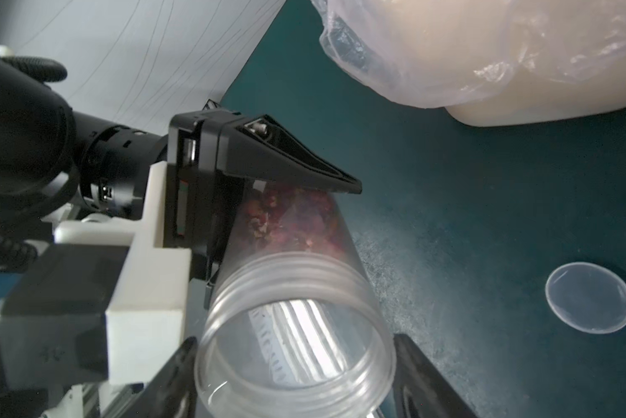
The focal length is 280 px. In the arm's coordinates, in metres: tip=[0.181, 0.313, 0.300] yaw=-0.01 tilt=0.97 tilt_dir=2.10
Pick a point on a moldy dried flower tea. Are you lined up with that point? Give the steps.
Moldy dried flower tea: at (298, 209)
Going straight down, the gripper lands at: (450, 312)
Error right in the picture ~ -0.013 m
Error up in the picture ~ 0.054 m
Picture right, in the arm's axes = (cos(yaw), sin(yaw)) = (cos(-0.01), sin(-0.01)) = (1.000, -0.010)
Picture up, in the arm's axes = (-sin(yaw), cos(yaw)) = (0.010, 1.000)
Move = error right * picture right + error up * picture up = -0.013 * (1.000, -0.010) + 0.054 * (0.010, 1.000) = (-0.012, 0.054) m
Goal = tip + move = (0.181, 0.313) + (-0.012, 0.054) = (0.169, 0.367) m
Distance to move = sqrt((-0.012)**2 + 0.054**2) = 0.055 m
Lined up (within 0.02 m)? 0.055 >= 0.02, so no
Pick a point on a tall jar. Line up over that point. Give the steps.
Tall jar: at (315, 279)
Going straight down, the gripper lands at: (450, 312)
Error right in the picture ~ 0.014 m, ignoring height (the point only appears left of the landing spot because of the viewpoint)
Error up in the picture ~ 0.022 m
Picture right, in the arm's axes = (cos(yaw), sin(yaw)) = (cos(-0.01), sin(-0.01)) = (1.000, -0.010)
Picture up, in the arm's axes = (-sin(yaw), cos(yaw)) = (0.010, 1.000)
Move = error right * picture right + error up * picture up = 0.014 * (1.000, -0.010) + 0.022 * (0.010, 1.000) = (0.014, 0.022) m
Goal = tip + move = (0.181, 0.313) + (0.014, 0.022) = (0.195, 0.335) m
Distance to move = sqrt(0.014**2 + 0.022**2) = 0.026 m
Lined up to begin with (within 0.02 m)? 0.026 >= 0.02, so no
